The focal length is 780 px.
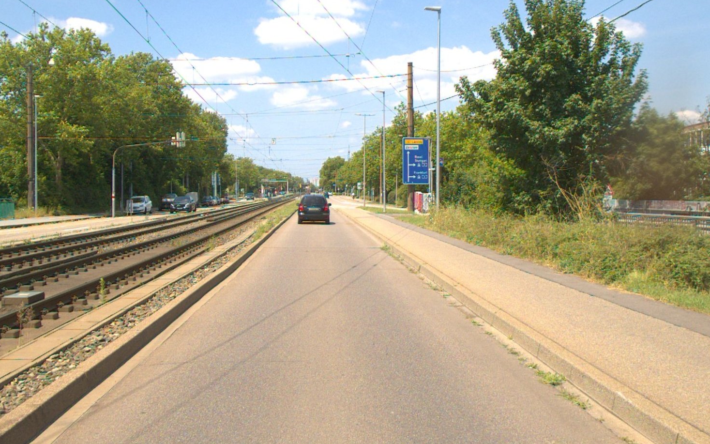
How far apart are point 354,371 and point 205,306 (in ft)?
14.7

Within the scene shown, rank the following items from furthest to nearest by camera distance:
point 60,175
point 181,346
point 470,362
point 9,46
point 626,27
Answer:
point 60,175 → point 9,46 → point 626,27 → point 181,346 → point 470,362

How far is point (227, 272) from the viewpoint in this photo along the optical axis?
15.3m

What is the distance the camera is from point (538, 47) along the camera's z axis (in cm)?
1923

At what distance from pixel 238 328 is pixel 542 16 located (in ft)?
42.0

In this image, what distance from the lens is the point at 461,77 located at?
63.9 ft

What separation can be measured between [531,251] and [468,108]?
5430mm

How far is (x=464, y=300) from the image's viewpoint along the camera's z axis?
39.7 feet

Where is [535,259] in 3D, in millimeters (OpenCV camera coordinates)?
(3713, 743, 16280)

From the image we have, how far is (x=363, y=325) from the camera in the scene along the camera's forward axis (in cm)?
967

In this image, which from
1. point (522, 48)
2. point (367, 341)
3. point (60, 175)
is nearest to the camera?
point (367, 341)

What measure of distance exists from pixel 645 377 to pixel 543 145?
1292 centimetres

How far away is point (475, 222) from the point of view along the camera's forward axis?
24.2 metres

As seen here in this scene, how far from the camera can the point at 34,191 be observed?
2354 inches

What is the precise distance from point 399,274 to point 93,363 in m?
9.89

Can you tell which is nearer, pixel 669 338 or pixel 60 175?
pixel 669 338

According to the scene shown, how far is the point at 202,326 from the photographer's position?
9.36 m

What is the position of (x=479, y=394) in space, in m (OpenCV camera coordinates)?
(0.98, 1.30, 6.24)

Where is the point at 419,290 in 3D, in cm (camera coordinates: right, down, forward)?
(109, 110, 1321)

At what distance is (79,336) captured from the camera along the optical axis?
7529 millimetres

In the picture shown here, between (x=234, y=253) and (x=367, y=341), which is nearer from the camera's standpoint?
(x=367, y=341)

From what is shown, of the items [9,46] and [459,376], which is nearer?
[459,376]

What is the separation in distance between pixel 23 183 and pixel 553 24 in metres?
51.2
